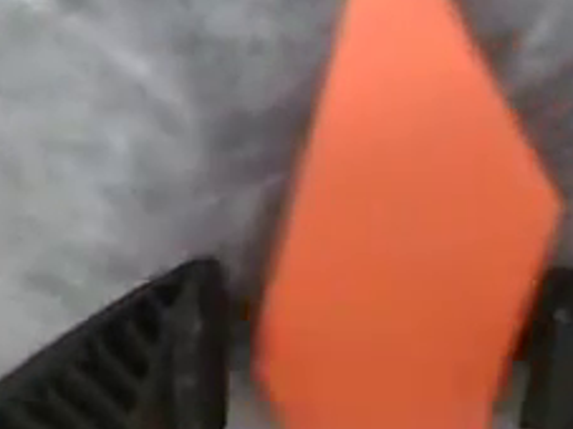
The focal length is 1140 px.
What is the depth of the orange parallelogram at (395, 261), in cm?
11.2
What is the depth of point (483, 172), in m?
0.11
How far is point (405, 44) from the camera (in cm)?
11.0
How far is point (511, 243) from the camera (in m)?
0.11
